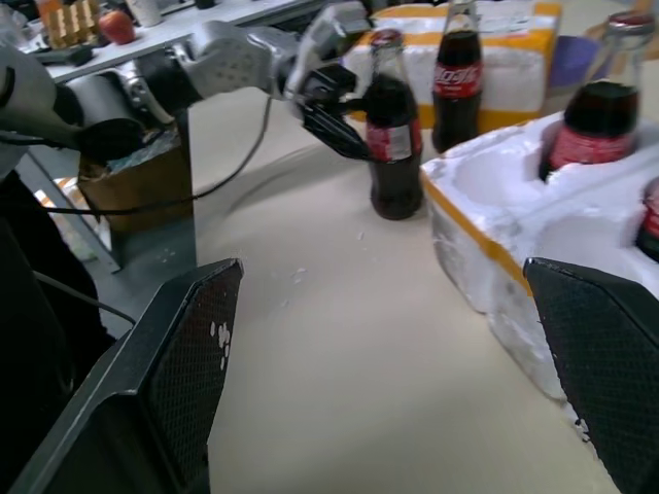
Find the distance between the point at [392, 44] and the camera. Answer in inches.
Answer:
about 13.2 inches
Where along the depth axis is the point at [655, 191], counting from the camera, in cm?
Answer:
about 26.6 centimeters
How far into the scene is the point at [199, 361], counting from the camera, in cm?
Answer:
about 7.2 centimeters
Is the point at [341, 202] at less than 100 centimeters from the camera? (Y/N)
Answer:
Y
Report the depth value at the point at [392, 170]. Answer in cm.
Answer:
about 39.0 centimeters
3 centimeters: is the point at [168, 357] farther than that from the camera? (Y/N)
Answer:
Y
